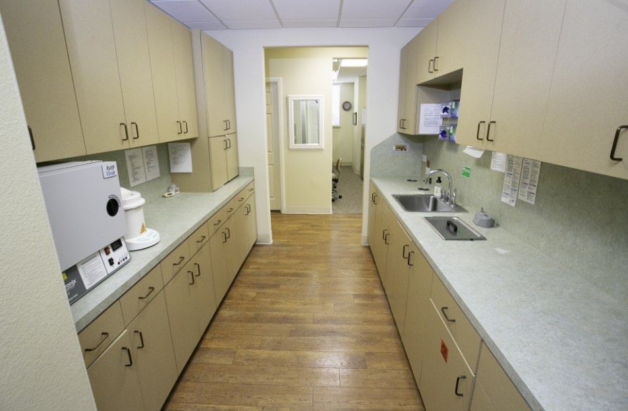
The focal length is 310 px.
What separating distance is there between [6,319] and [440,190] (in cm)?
285

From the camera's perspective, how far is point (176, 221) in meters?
2.15

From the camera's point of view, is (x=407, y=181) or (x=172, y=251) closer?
(x=172, y=251)

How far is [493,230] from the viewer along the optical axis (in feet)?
6.48

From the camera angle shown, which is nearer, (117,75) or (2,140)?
(2,140)

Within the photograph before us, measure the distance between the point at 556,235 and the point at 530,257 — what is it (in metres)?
0.16

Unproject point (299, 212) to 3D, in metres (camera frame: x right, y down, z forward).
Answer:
(-0.25, 0.11, 5.44)

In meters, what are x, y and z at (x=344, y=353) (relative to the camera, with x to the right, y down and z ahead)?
(0.22, 1.05, 2.23)

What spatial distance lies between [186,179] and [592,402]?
3.03 metres

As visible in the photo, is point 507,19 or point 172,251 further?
point 172,251

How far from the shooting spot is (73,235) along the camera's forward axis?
3.87ft

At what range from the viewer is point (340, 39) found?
3451mm

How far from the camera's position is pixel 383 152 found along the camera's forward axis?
3.72 m

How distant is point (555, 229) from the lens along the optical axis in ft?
5.07

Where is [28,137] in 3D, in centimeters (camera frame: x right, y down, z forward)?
(-65, -15, 71)

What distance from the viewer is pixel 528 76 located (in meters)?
1.29

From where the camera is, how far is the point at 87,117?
5.03 feet

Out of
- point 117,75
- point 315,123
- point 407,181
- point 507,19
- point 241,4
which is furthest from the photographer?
point 315,123

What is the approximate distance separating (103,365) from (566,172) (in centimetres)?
219

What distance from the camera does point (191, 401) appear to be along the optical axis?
1850 millimetres

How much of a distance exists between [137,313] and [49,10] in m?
1.36

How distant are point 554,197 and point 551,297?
1.90 ft

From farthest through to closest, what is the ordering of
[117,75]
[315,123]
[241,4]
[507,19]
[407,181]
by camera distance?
1. [315,123]
2. [407,181]
3. [241,4]
4. [117,75]
5. [507,19]
